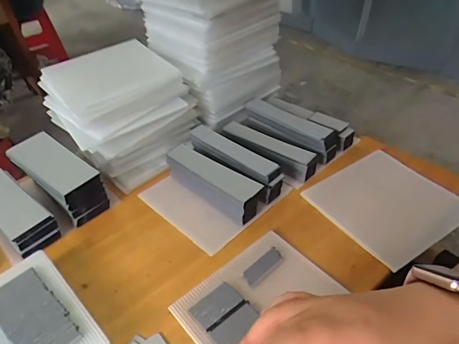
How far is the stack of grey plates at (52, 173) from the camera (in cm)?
53.5
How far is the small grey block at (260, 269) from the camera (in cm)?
44.2
